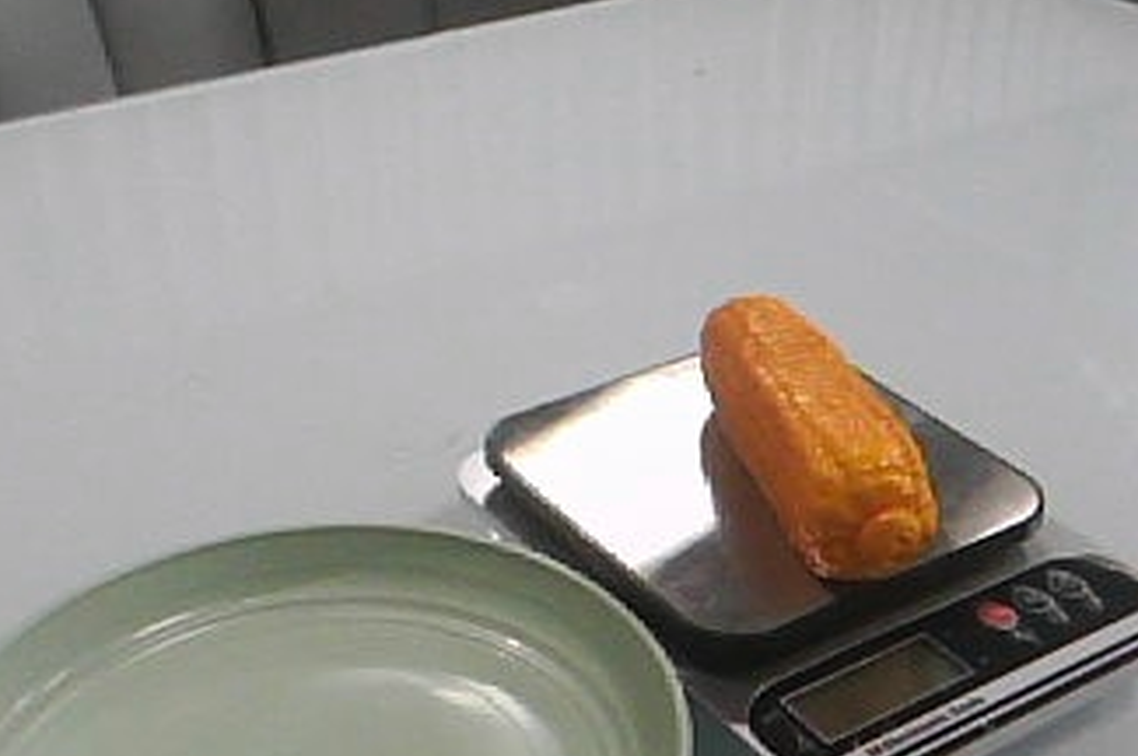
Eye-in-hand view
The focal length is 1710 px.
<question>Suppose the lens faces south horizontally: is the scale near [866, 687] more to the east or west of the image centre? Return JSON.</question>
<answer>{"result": "west"}</answer>
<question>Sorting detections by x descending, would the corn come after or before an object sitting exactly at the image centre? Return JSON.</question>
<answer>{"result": "before"}</answer>
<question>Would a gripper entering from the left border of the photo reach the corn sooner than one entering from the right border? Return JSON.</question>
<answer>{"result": "no"}</answer>
